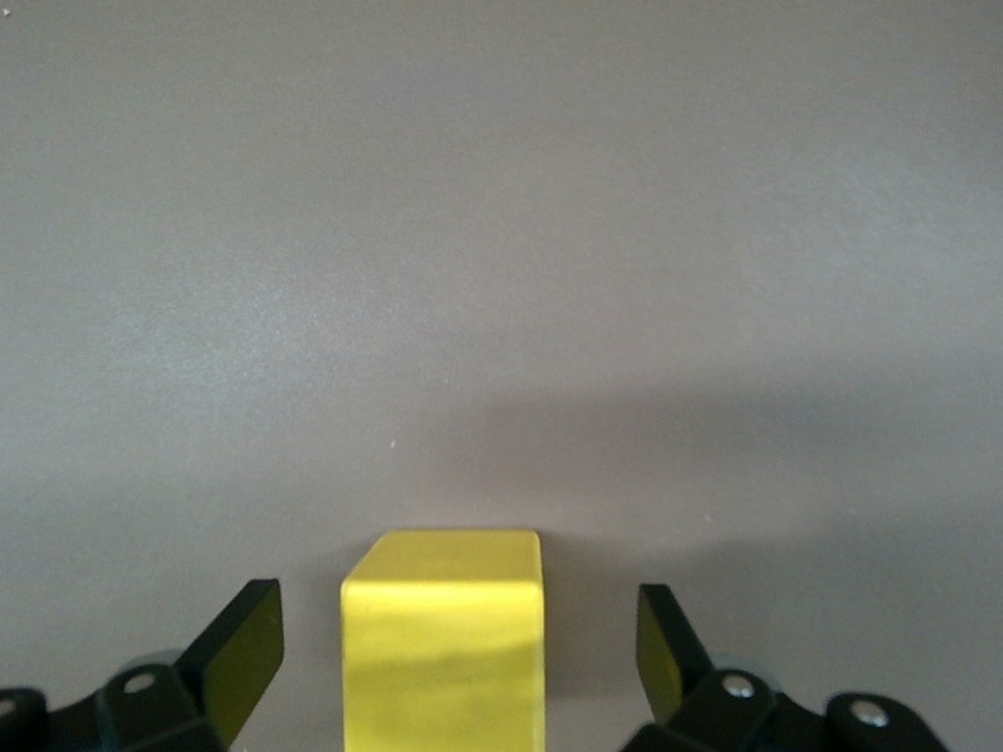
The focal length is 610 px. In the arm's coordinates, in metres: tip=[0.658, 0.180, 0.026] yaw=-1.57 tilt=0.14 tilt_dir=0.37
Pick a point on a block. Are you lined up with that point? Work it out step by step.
Block: pixel (442, 643)
Where the gripper would land: (465, 599)
Gap right in the picture ~ -0.003 m
Gap up in the picture ~ -0.004 m
Picture right, in the arm's axes = (cos(yaw), sin(yaw)) = (cos(-1.57), sin(-1.57)) = (0.001, -1.000)
Picture up, in the arm's axes = (-sin(yaw), cos(yaw)) = (1.000, 0.001)
Move = gap right * picture right + gap up * picture up = -0.003 * (0.001, -1.000) + (-0.004) * (1.000, 0.001) = (-0.004, 0.003) m
New position = tip + move = (0.658, 0.180) + (-0.004, 0.003) = (0.654, 0.183) m
Length of the move = sqrt((-0.004)**2 + 0.003**2) = 0.005 m
Lined up (within 0.02 m)? 0.005 < 0.02, so yes
